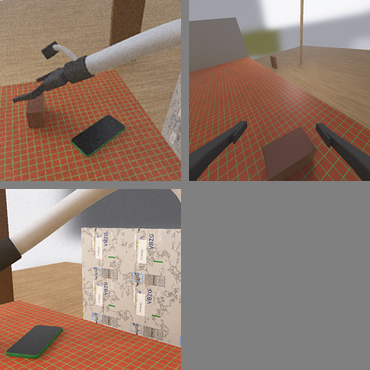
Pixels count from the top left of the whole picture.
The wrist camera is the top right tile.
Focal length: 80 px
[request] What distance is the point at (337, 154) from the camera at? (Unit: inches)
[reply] 6.7 inches
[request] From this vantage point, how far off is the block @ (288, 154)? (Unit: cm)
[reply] 13.2 centimeters
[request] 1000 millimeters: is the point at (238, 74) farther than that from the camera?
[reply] no
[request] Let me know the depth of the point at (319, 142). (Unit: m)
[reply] 0.192 meters
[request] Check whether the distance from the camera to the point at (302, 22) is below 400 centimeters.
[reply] yes
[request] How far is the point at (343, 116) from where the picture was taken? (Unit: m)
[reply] 0.235 meters
